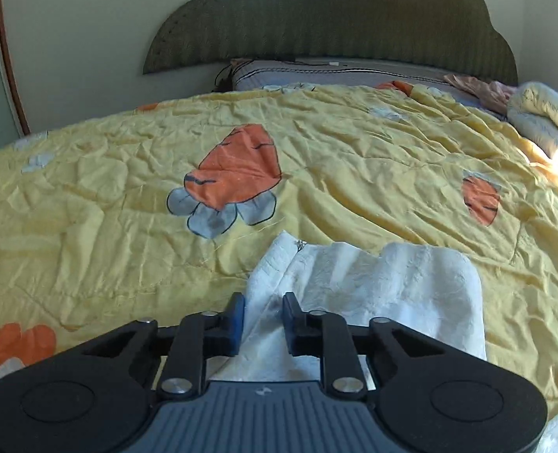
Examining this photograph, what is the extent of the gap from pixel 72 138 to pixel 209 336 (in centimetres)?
51.5

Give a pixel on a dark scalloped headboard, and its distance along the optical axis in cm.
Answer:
(329, 21), 100.0 cm

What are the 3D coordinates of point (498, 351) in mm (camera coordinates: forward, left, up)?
(126, -133, -73)

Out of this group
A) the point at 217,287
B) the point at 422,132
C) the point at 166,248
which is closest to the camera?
the point at 217,287

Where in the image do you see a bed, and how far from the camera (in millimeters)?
(345, 157), 299 millimeters

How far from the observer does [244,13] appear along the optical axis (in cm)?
93.6

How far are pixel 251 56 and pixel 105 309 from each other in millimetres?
1177

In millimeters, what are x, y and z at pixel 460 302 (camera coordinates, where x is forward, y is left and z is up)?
(127, -95, -39)

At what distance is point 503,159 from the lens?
29.0 cm

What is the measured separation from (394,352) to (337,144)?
28.8 centimetres

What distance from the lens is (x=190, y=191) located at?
25.1cm

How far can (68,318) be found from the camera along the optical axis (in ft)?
0.49

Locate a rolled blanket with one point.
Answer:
(548,118)

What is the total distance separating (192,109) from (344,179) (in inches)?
12.67

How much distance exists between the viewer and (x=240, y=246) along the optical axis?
0.20 meters

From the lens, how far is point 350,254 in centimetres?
16.3

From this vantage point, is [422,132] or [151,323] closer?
[151,323]

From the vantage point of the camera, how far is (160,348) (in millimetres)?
77

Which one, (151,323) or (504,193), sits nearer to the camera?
(151,323)

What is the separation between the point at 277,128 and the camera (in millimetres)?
369
